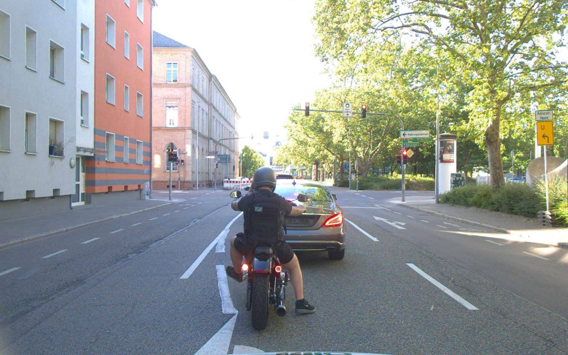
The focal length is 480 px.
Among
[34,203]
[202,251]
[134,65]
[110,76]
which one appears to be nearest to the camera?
[202,251]

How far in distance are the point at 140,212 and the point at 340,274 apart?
50.3 feet

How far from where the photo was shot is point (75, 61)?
19600mm

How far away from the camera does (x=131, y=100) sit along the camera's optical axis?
2708cm

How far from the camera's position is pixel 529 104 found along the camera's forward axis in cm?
2262

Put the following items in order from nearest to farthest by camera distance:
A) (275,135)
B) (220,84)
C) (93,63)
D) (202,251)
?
(202,251) → (93,63) → (275,135) → (220,84)

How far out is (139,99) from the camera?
29.4 metres

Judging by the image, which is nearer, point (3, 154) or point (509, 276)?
point (509, 276)

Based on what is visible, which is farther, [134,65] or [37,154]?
[134,65]

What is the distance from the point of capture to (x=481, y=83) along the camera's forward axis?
20578mm

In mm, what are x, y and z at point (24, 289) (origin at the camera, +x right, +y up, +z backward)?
(-3718, -1540, -6710)

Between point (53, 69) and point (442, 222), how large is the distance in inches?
617

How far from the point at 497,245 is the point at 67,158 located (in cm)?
1574

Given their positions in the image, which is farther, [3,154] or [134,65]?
[134,65]

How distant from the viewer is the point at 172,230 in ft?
45.7

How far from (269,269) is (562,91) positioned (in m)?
20.7

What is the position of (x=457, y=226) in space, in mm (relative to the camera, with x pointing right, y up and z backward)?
(5532, -1617, -15618)

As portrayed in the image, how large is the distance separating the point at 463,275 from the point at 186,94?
4350 centimetres

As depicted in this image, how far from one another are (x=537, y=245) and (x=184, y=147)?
40567mm

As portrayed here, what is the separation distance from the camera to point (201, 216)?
1849cm

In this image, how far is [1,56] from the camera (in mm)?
14850

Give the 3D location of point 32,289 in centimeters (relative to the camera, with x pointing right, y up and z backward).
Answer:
(-362, -154, -675)

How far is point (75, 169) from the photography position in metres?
19.6
